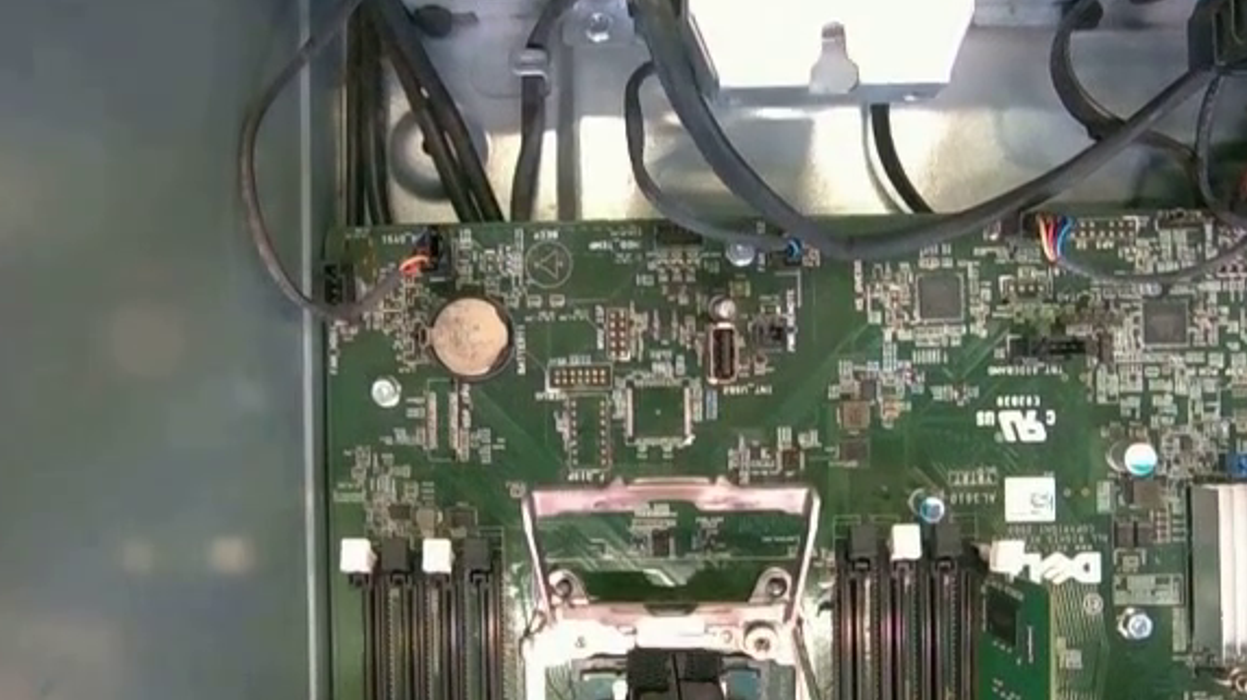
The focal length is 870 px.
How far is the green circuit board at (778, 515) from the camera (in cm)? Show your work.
True span ≈ 22.5 cm
Endpoints: (330, 510), (1189, 520)
Span in pixels = sqrt((1189 - 330)^2 + (520 - 510)^2) = 859 px
Depth = focal length * true span / span in pixels = 870 * 22.5 / 859 = 22.8 cm
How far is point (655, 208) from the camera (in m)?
0.240
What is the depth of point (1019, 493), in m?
0.224
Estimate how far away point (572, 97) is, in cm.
24.3
